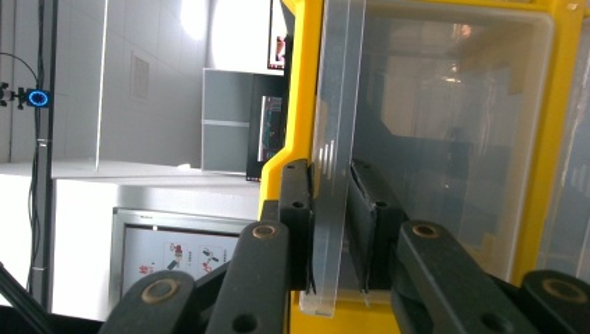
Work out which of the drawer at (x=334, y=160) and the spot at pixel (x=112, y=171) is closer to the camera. the drawer at (x=334, y=160)
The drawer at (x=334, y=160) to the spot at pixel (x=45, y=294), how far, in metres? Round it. 1.7 m
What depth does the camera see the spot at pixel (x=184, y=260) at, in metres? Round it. 1.3 m
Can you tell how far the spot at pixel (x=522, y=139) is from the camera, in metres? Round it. 0.1 m
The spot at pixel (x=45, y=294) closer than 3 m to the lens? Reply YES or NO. YES
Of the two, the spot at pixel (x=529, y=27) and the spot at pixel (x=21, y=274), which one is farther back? the spot at pixel (x=21, y=274)
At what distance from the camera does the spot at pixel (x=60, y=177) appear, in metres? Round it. 1.3 m
